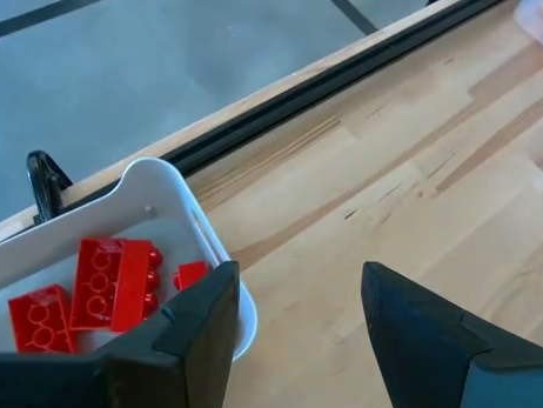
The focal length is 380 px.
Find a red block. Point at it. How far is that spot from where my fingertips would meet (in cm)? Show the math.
Where the fingertips would meet: pixel (307, 281), depth ≈ 11.0 cm
Red block: pixel (40, 309), depth ≈ 26.1 cm
Forward = object depth − fingertip depth = 26.1 − 11.0 = 15.1 cm
Right of the fingertips ≈ -17.0 cm
Down from the fingertips ≈ 4.6 cm
Total distance = √(forward² + right² + down²) = √(15.1² + (-17.0)² + 4.6²) = 23.2 cm
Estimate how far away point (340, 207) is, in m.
0.341
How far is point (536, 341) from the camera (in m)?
0.314
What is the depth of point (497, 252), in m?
0.342
